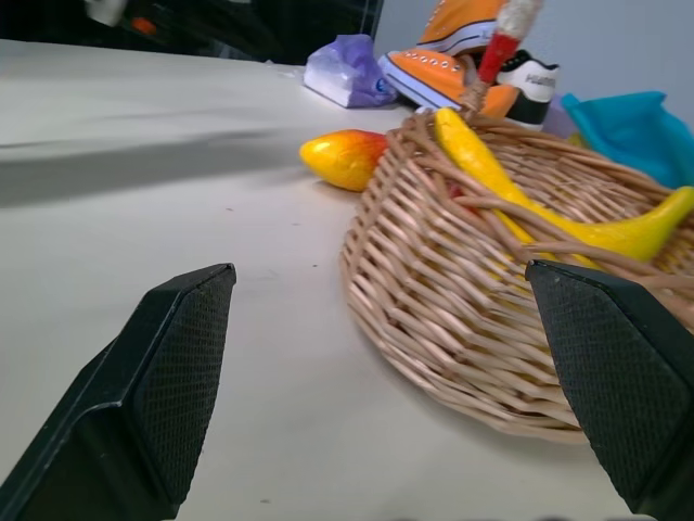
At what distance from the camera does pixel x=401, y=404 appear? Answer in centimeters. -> Maybe 20.9 cm.
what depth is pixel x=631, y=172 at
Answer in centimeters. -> I'd say 28.2 cm.
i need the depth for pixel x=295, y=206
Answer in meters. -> Depth: 0.349 m.
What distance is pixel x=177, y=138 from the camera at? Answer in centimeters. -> That's 40.2 cm.
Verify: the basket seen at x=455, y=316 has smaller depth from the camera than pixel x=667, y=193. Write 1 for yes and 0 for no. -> 1
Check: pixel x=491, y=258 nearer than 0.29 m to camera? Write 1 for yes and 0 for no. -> 1
